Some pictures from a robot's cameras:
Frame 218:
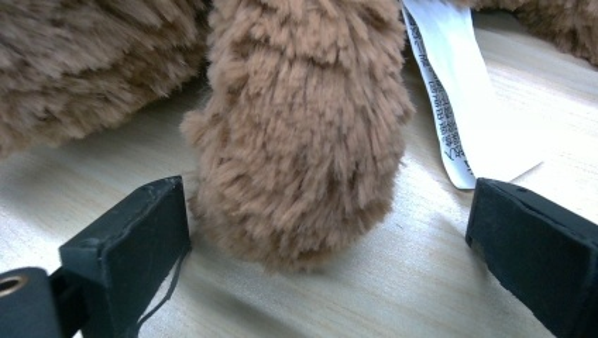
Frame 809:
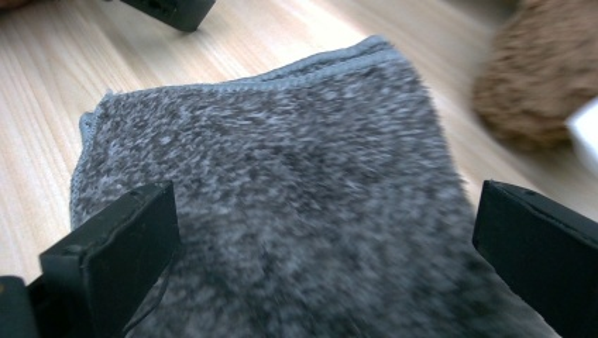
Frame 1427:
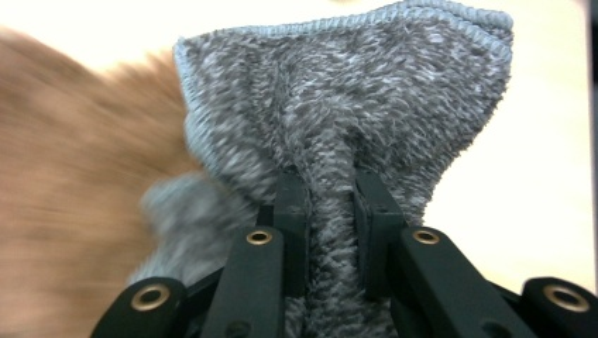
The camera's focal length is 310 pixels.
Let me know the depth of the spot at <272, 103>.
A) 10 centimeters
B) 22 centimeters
A)
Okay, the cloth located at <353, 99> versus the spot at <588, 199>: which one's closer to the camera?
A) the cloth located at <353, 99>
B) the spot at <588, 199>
A)
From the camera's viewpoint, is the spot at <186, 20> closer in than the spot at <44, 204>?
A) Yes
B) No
B)
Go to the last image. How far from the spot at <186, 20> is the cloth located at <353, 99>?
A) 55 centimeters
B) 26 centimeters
B)
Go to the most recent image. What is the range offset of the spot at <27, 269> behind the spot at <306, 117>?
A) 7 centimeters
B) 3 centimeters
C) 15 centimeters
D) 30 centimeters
A)
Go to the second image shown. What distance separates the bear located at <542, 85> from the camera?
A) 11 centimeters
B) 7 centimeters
A)
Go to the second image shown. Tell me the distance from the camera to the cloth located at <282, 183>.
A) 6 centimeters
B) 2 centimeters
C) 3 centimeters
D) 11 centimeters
D)
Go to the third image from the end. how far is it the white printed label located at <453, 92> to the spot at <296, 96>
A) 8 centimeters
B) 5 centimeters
A)
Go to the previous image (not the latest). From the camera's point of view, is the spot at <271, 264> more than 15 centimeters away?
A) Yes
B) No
B)
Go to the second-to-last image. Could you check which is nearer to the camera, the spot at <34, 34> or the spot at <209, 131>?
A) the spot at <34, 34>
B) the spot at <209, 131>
B)
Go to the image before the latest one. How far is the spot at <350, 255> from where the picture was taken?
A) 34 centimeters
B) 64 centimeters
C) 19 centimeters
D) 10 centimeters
D)
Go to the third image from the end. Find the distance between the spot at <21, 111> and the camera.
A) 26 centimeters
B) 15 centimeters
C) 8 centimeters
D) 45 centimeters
C)
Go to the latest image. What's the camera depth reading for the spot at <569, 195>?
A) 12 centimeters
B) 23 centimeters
B)
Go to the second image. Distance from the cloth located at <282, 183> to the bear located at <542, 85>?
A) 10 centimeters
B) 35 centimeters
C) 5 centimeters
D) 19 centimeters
A)
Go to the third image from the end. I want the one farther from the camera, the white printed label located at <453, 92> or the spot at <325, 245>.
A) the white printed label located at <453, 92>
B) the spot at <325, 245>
A)
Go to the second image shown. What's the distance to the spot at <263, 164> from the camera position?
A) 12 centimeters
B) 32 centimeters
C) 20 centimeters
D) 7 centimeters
A)
